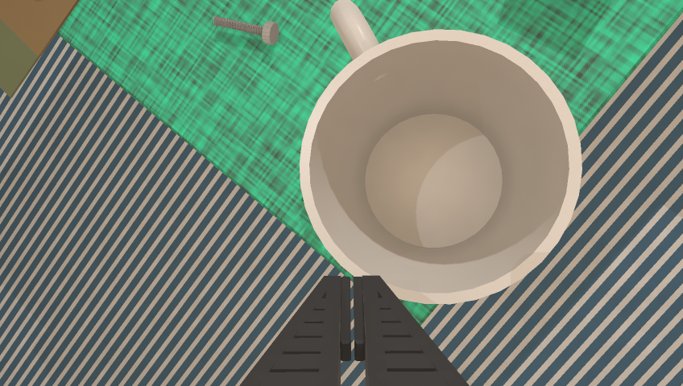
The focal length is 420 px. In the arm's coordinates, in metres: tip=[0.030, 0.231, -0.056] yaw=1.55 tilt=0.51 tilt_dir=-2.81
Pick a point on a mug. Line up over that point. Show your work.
Mug: at (438, 162)
Where the gripper would land: (360, 275)
Offset right in the picture ≈ 0.024 m
Offset up in the picture ≈ 0.039 m
Picture right, in the arm's axes = (cos(yaw), sin(yaw)) = (cos(1.55), sin(1.55)) = (0.021, 1.000)
Picture up, in the arm's axes = (-sin(yaw), cos(yaw)) = (-1.000, 0.021)
Move = offset right × picture right + offset up × picture up = 0.024 × (0.021, 1.000) + 0.039 × (-1.000, 0.021) = (-0.038, 0.025) m
New position = tip + move = (0.030, 0.231) + (-0.038, 0.025) = (-0.008, 0.256) m
Length of the move = √((-0.038)² + 0.025²) = 0.045 m
Already lined up (within 0.02 m)? 0.045 ≥ 0.02, so no
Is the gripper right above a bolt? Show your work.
Bolt: at (266, 31)
Where the gripper would land: (360, 275)
Offset right in the picture ≈ -0.065 m
Offset up in the picture ≈ 0.112 m
Picture right, in the arm's axes = (cos(yaw), sin(yaw)) = (cos(1.55), sin(1.55)) = (0.021, 1.000)
Picture up, in the arm's axes = (-sin(yaw), cos(yaw)) = (-1.000, 0.021)
Move = offset right × picture right + offset up × picture up = -0.065 × (0.021, 1.000) + 0.112 × (-1.000, 0.021) = (-0.113, -0.063) m
New position = tip + move = (0.030, 0.231) + (-0.113, -0.063) = (-0.083, 0.168) m
Length of the move = √((-0.113)² + (-0.063)²) = 0.129 m
Lined up (within 0.02 m)? 0.129 ≥ 0.02, so no
